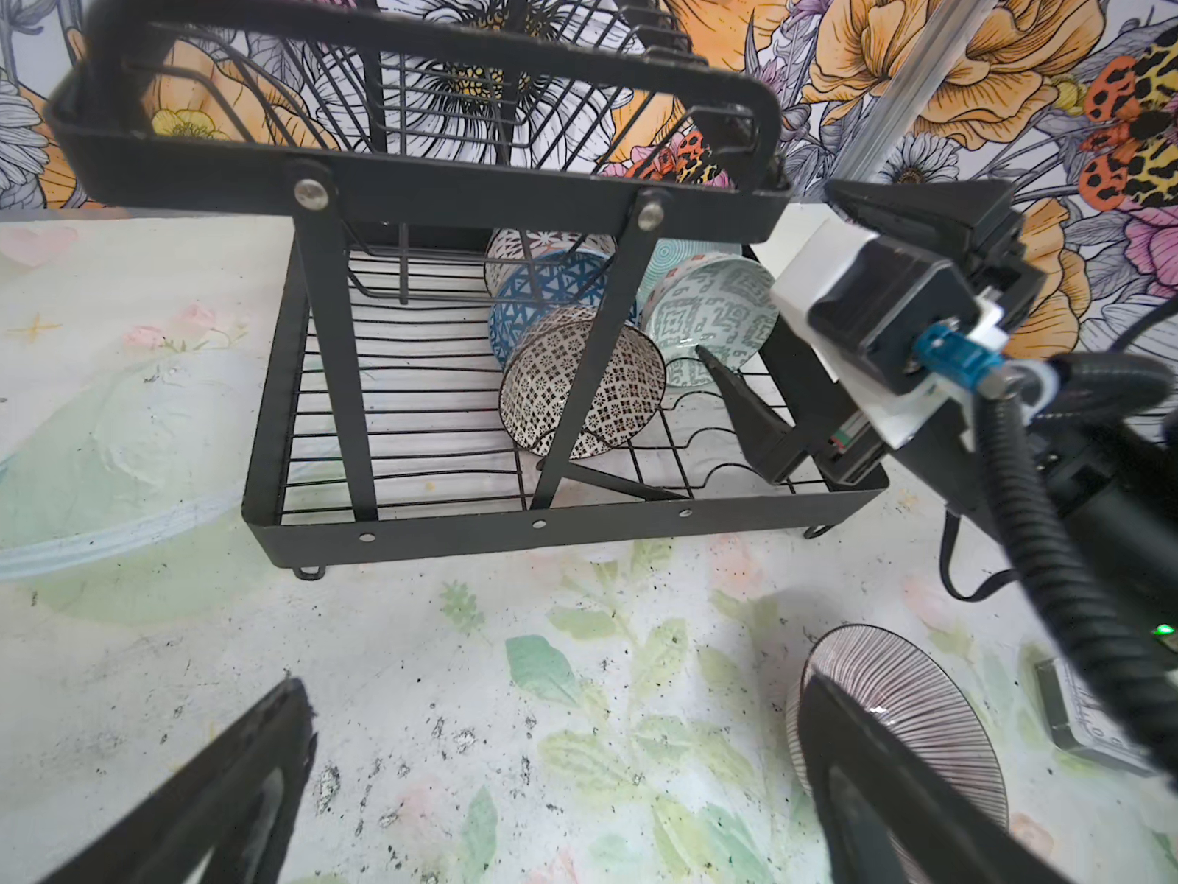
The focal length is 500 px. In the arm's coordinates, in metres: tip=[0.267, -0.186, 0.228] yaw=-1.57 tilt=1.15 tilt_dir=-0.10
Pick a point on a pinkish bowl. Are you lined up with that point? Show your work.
Pinkish bowl: at (923, 728)
Going straight down, the gripper lands at: (470, 800)
Gap right in the picture: about 0.260 m
Gap up in the picture: about 0.030 m
Picture right, in the arm's axes = (cos(yaw), sin(yaw)) = (cos(-1.57), sin(-1.57)) = (0.001, -1.000)
Picture up, in the arm's axes = (-sin(yaw), cos(yaw)) = (1.000, 0.001)
Move = gap right * picture right + gap up * picture up = 0.260 * (0.001, -1.000) + 0.030 * (1.000, 0.001) = (0.030, -0.260) m
Goal = tip + move = (0.267, -0.186) + (0.030, -0.260) = (0.297, -0.446) m
Distance to move = sqrt(0.030^2 + (-0.260)^2) = 0.262 m
Lined up (within 0.02 m)? 0.262 >= 0.02, so no
